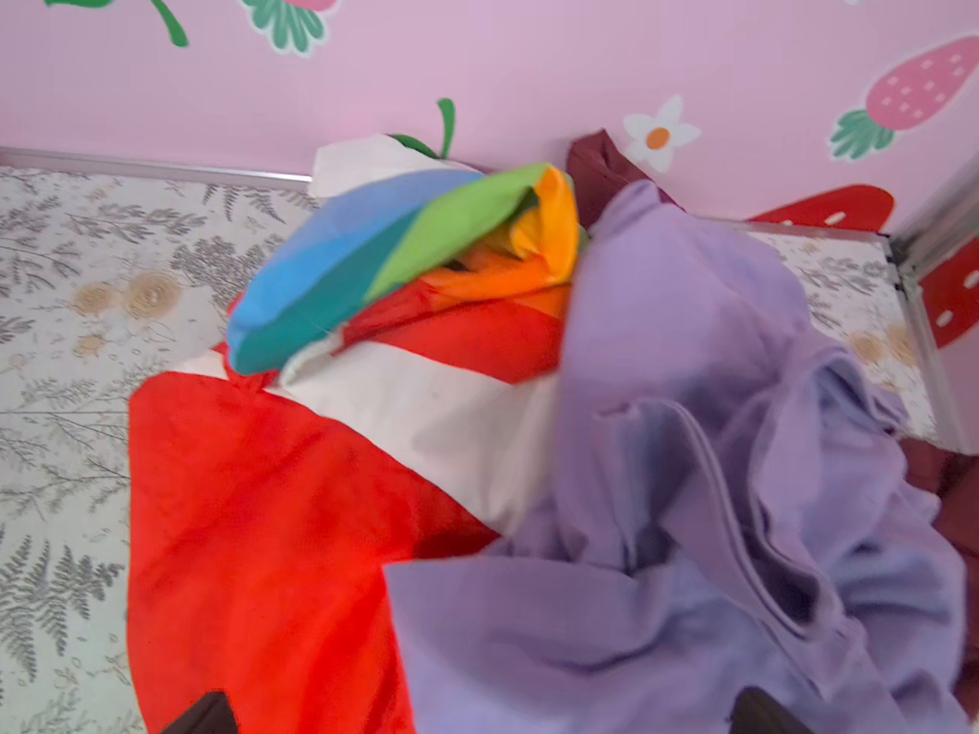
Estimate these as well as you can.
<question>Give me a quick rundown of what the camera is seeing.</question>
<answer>A heap of crumpled fabric fills most of the view, with a lavender piece on the right, a red and white piece on the left and a multicolored piece on top. Some dark maroon fabric shows behind and to the right. Behind the heap is a pink panel with strawberries and a flower, and two dark tips show at the bottom edge.</answer>
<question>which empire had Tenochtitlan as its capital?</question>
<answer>The Aztec Empire</answer>
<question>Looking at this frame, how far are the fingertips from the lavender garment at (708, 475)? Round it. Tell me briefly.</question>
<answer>Close to 4 in.</answer>
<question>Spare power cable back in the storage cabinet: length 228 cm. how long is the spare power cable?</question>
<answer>The spare power cable is 228 cm long.</answer>
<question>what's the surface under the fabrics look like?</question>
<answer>Whitish with a grey fern and plant print</answer>
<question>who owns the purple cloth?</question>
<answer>Can't tell who owns it from the photo.</answer>
